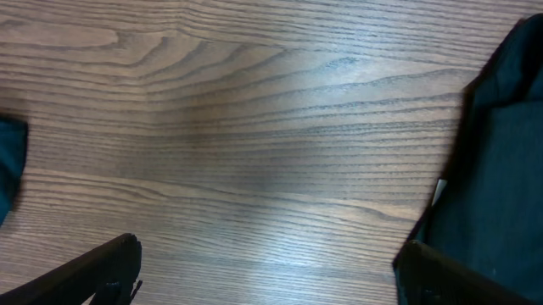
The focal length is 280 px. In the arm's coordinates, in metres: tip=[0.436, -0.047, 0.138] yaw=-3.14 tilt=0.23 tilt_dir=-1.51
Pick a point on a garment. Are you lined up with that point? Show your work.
Garment: at (481, 228)
Spot straight below the gripper: (273, 154)
Error right in the picture ≈ 0.180 m
Error up in the picture ≈ -0.060 m
Picture right, in the arm's axes = (cos(yaw), sin(yaw)) = (cos(-3.14), sin(-3.14)) = (-1.000, -0.002)
Picture up, in the arm's axes = (-sin(yaw), cos(yaw)) = (0.002, -1.000)
Move = error right · picture right + error up · picture up = 0.180 · (-1.000, -0.002) + (-0.060) · (0.002, -1.000) = (-0.180, 0.060) m
New position = tip + move = (0.436, -0.047) + (-0.180, 0.060) = (0.256, 0.013) m
Length of the move = √((-0.180)² + 0.060²) = 0.190 m
Lined up (within 0.02 m)? 0.190 ≥ 0.02, so no
